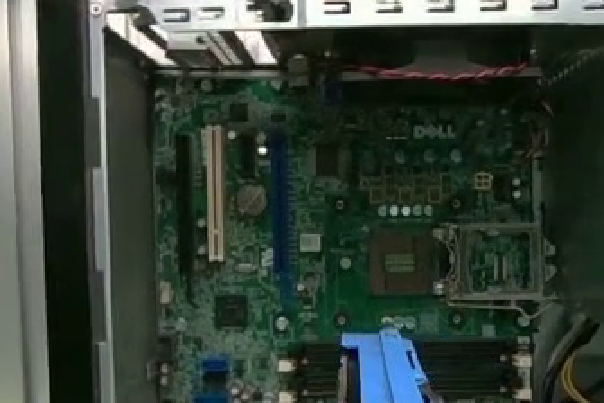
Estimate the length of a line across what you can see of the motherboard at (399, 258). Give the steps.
Real size ≈ 24.6 cm
Opposite edges: (159, 260), (544, 257)
Size in pixels = √((544 − 159)² + (260 − 257)²) = 385 px
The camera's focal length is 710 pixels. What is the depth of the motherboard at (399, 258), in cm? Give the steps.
Depth = focal length × real size / size in pixels = 710 × 24.6 / 385 = 45.4 cm
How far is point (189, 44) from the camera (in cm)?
34.8
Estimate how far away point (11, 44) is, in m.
0.48
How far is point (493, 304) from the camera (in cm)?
45.8
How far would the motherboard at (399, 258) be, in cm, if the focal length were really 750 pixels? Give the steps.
Depth = focal length × real size / size in pixels = 750 × 24.6 / 385 = 47.9 cm
